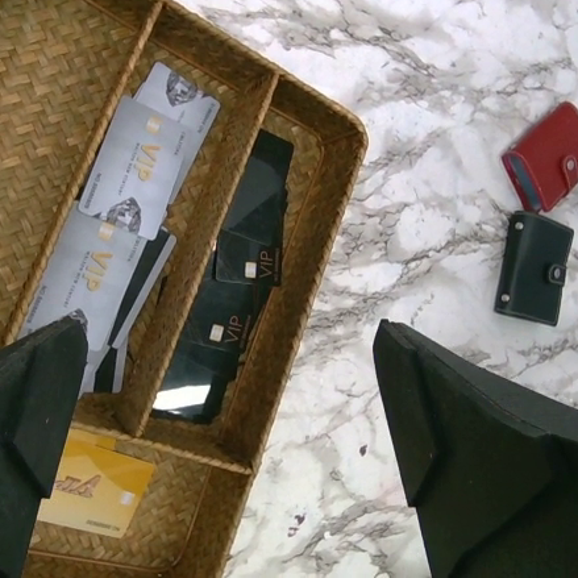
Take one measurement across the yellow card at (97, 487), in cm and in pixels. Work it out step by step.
Actual size ≈ 5.4 cm
Edges: (80, 529), (112, 451)
Size in pixels = √((112 - 80)² + (529 - 451)²) = 84 px
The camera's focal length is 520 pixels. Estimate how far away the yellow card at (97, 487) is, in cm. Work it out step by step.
Distance = focal length × actual size / size in pixels = 520 × 5.4 / 84 = 33.4 cm
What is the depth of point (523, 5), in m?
0.522
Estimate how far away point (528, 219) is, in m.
0.505
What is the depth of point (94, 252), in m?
0.336
